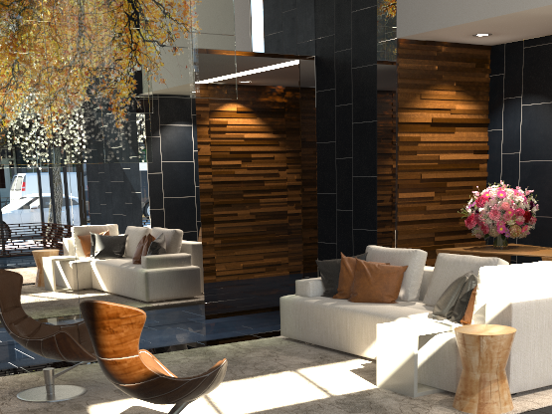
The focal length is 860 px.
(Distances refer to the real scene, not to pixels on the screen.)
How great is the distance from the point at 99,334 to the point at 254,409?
5.11 feet

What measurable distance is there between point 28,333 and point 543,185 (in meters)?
5.44

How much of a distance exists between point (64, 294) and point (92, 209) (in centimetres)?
88

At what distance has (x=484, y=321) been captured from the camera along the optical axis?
19.3 feet

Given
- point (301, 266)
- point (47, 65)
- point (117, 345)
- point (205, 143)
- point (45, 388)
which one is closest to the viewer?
point (117, 345)

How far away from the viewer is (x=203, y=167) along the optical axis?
1255cm

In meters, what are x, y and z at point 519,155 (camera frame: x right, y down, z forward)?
(2.55, -0.51, 9.21)

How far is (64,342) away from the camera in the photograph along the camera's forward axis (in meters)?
5.76

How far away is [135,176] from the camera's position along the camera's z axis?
8.81 meters

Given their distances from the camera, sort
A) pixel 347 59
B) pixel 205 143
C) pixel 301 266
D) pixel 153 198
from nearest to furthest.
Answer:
pixel 153 198
pixel 347 59
pixel 205 143
pixel 301 266

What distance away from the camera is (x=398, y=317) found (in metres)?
6.62

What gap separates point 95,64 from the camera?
25.0 ft

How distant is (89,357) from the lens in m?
5.90

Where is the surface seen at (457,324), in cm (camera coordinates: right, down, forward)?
(131, 85, 618)

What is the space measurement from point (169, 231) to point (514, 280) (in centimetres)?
415

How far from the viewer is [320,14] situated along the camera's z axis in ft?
32.5

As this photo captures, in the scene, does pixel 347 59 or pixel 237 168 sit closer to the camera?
pixel 347 59

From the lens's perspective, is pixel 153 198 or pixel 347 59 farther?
pixel 347 59

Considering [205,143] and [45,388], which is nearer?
[45,388]

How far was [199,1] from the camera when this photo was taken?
8.16 m

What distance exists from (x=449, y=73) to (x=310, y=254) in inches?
100

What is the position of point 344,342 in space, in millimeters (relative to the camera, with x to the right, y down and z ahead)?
(580, 1140, 7164)

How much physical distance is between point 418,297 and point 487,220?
1472 millimetres
